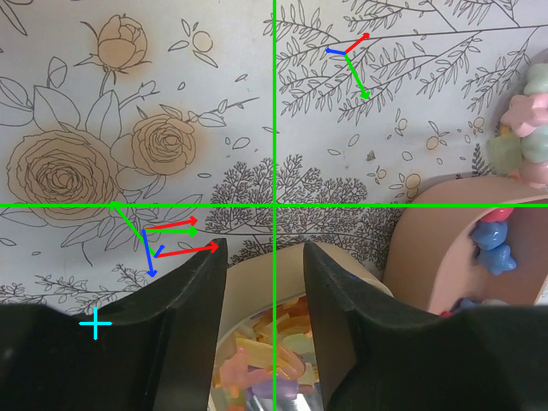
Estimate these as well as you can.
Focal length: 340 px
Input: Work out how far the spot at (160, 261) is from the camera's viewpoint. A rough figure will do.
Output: 16 centimetres
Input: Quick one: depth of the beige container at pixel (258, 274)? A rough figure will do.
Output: 16 centimetres
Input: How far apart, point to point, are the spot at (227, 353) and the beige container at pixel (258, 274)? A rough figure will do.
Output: 5 centimetres
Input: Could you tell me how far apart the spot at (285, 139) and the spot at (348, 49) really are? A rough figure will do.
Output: 5 centimetres
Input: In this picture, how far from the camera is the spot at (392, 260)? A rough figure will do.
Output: 20 centimetres
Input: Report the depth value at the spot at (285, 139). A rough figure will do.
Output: 16 centimetres
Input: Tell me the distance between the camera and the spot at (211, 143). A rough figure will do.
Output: 15 centimetres
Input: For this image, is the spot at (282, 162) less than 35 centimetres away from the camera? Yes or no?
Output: yes
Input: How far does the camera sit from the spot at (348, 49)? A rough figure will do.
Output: 15 centimetres
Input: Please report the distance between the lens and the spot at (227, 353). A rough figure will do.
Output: 17 centimetres
